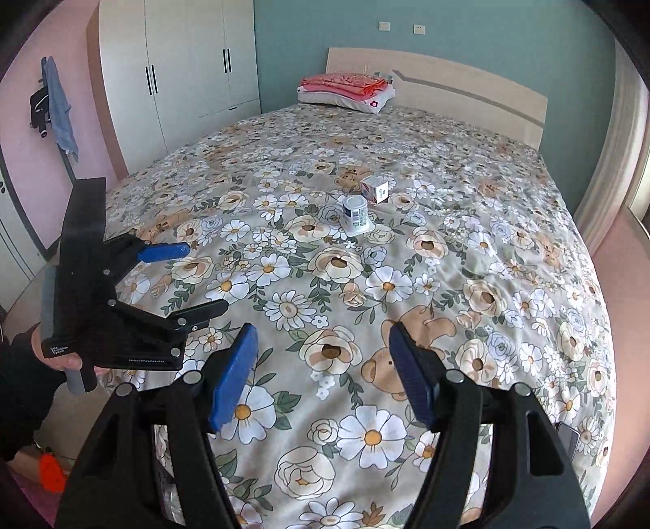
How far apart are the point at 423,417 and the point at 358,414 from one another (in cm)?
22.0

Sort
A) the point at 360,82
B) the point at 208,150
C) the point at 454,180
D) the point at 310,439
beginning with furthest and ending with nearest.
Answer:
the point at 360,82 > the point at 208,150 > the point at 454,180 > the point at 310,439

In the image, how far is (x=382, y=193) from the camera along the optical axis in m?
0.570

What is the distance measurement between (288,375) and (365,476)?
15.9 centimetres

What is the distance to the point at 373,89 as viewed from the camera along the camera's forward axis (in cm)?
132.5

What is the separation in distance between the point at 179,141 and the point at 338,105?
4.581 feet

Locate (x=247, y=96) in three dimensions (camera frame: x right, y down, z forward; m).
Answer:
(-0.787, -1.796, 2.102)

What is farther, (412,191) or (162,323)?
(412,191)

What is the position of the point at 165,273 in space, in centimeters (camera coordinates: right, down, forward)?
(-30.2, 1.3, 41.3)

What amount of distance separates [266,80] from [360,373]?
2814 millimetres

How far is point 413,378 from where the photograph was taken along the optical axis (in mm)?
84

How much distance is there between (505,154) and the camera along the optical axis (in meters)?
1.001

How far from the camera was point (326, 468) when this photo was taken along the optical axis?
0.669 ft

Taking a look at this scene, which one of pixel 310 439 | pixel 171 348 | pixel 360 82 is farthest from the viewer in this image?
pixel 360 82

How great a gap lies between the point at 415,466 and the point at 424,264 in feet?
1.115

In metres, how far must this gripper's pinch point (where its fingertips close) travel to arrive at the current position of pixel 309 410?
0.183

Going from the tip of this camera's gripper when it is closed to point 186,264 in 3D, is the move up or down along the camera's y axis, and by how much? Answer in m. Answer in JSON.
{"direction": "up", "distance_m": 0.040}

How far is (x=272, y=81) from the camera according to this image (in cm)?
202.9

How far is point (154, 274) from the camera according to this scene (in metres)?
0.410

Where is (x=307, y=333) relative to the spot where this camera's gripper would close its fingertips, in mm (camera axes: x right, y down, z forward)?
(-21, 57, 209)

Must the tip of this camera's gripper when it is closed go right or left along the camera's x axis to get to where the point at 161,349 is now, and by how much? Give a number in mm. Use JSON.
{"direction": "left", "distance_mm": 114}

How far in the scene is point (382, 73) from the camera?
1463 millimetres

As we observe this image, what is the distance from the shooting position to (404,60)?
1310mm

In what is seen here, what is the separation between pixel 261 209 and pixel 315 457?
19.59 inches

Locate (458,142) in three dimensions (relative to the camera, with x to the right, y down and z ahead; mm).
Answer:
(702, -638, 1031)

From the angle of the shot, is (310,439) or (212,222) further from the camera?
(212,222)

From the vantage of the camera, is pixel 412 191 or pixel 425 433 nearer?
pixel 425 433
